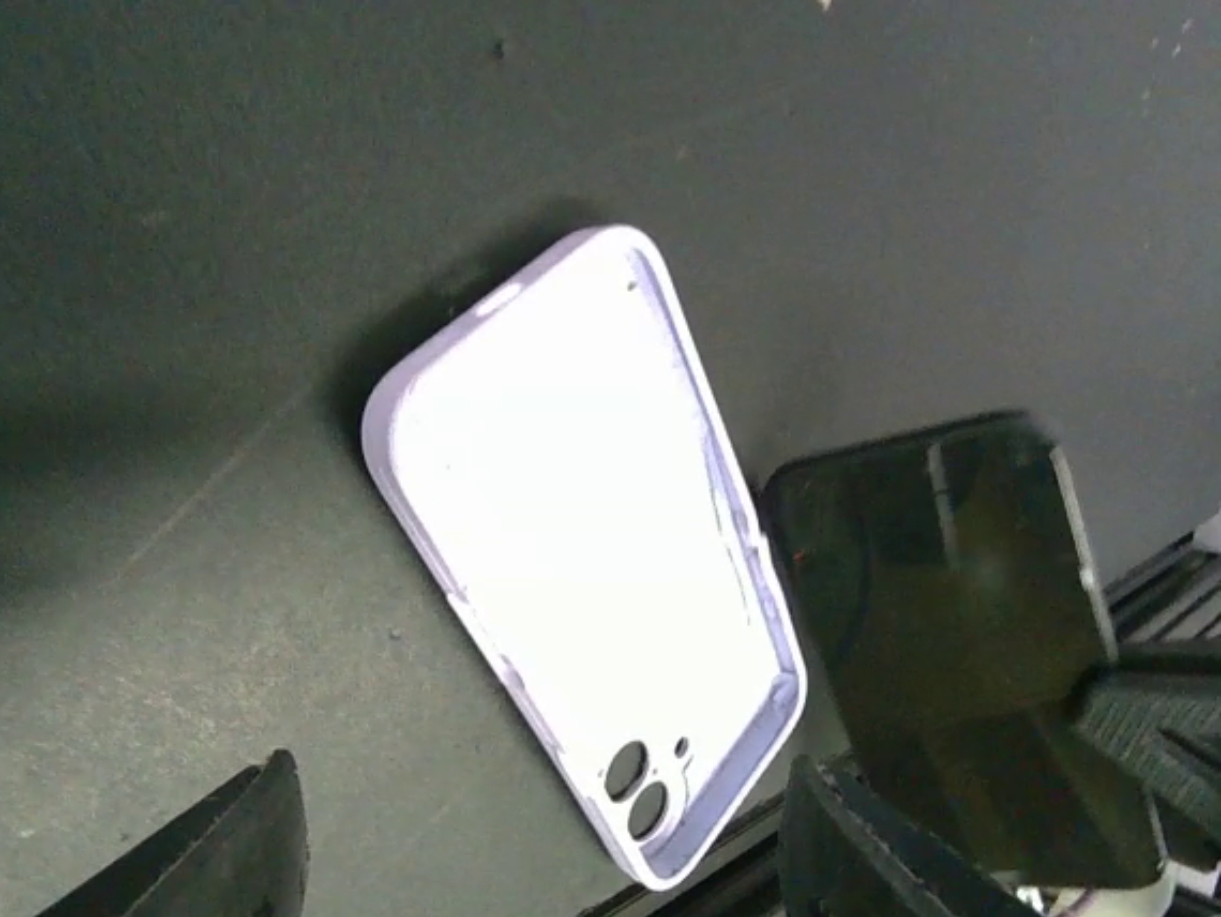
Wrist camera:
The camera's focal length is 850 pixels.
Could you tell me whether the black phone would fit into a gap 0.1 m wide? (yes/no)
yes
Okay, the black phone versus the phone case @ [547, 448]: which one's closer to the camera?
The phone case sits closer.
